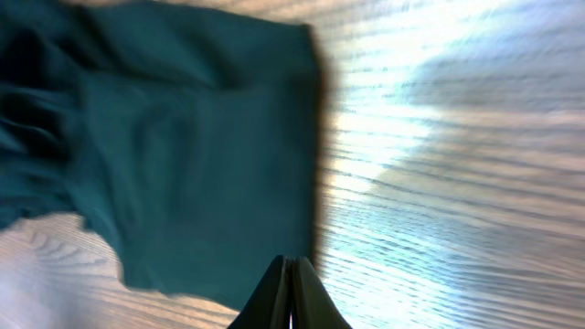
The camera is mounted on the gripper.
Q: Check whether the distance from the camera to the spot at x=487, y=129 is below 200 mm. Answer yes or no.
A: Yes.
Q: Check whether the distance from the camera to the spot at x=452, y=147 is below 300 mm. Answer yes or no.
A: Yes.
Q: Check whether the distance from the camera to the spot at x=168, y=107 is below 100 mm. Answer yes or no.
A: No.
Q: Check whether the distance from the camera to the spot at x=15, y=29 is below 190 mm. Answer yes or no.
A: No.
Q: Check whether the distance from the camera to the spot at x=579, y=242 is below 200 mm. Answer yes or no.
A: Yes.
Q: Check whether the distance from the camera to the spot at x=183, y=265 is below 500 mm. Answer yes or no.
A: Yes.
